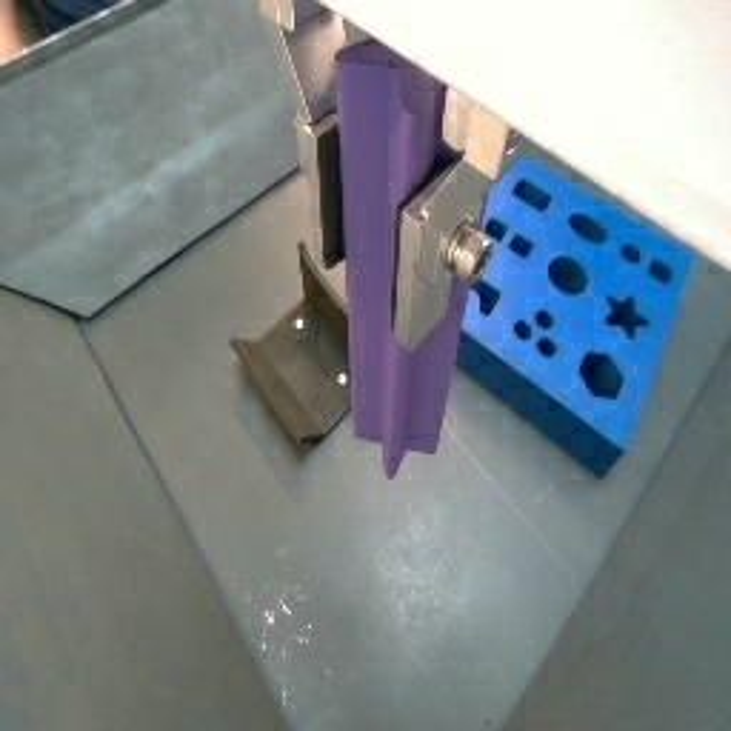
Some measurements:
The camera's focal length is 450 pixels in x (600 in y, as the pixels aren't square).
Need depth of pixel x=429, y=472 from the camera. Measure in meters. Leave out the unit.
0.451
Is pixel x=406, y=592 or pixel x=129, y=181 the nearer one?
pixel x=406, y=592
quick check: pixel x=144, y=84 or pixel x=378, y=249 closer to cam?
pixel x=378, y=249
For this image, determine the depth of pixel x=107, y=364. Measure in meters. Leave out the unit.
0.507
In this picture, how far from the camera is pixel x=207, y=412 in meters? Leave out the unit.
0.481
